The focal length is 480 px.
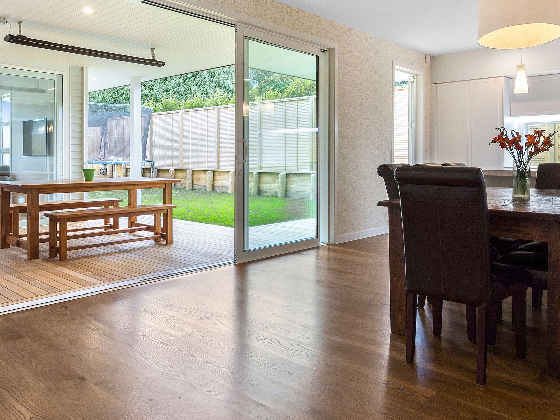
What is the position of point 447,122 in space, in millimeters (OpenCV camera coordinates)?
(2399, -1284, 7132)

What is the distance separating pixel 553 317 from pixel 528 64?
5152 mm

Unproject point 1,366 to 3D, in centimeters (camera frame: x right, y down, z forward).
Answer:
(-128, 72, 215)

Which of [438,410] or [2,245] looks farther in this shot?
[2,245]

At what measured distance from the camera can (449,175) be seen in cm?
216

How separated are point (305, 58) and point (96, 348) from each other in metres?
3.71

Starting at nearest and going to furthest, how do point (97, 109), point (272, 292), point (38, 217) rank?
point (272, 292) < point (38, 217) < point (97, 109)

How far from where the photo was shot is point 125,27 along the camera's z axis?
5.23 meters

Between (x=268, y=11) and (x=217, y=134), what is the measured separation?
18.4 ft

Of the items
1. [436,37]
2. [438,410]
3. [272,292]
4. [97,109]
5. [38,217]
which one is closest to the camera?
[438,410]

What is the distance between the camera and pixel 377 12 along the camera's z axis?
5.12 meters

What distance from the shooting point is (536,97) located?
21.6 feet

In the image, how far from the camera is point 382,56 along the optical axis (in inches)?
246

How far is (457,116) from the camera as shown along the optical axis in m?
7.02

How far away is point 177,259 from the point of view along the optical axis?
4.60 meters

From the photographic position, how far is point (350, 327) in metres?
2.86

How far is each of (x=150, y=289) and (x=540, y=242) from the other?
8.53ft

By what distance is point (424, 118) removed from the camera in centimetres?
710

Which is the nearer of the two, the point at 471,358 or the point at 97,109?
the point at 471,358

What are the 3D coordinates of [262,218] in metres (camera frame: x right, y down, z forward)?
(-0.18, 0.08, 4.70)

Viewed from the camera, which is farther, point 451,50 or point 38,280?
point 451,50

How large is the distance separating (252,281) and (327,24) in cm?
307

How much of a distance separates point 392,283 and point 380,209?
377 centimetres
